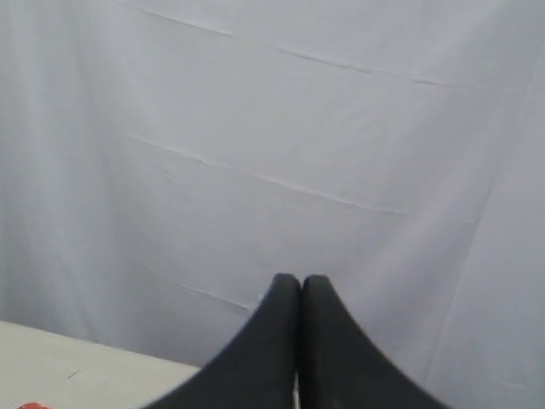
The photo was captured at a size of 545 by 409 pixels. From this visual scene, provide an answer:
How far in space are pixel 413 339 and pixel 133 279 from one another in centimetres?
62.0

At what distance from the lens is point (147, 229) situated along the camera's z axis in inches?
43.70

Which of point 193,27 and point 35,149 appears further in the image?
point 35,149

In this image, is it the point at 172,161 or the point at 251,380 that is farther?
the point at 172,161

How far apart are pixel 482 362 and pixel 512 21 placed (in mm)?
650

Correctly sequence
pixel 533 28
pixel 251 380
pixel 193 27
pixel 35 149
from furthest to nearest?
pixel 35 149, pixel 193 27, pixel 533 28, pixel 251 380

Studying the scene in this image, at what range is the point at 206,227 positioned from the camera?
1079 mm

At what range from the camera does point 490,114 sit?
88.5 cm

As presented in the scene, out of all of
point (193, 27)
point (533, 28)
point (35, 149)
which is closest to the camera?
point (533, 28)

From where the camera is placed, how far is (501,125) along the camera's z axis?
2.906ft

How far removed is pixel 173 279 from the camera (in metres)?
1.129

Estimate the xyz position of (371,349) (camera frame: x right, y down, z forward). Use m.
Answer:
(0.016, 0.024, 0.084)

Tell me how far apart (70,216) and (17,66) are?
0.332 m

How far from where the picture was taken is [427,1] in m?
0.854

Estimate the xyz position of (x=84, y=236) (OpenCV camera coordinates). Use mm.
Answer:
(-422, 70, 1151)

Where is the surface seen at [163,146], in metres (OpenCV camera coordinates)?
(-0.225, -0.121, 1.044)

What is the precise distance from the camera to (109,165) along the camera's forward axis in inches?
42.75

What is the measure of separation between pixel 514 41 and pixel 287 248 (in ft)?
1.873

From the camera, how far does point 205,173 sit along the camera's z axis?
1044mm

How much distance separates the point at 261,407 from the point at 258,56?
0.937 m

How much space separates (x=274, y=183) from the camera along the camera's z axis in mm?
1019

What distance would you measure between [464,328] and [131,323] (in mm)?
726
